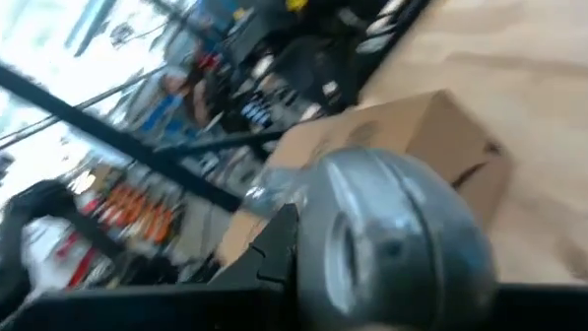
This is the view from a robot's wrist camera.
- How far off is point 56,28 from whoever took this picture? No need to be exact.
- 343 centimetres.
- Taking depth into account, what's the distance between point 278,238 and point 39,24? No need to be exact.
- roughly 450 centimetres
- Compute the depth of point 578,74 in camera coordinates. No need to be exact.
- Approximately 26 centimetres.
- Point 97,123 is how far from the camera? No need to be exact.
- Approximately 57 centimetres.
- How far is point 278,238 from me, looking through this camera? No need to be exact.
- It's about 8 centimetres away.
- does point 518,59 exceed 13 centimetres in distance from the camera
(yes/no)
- yes
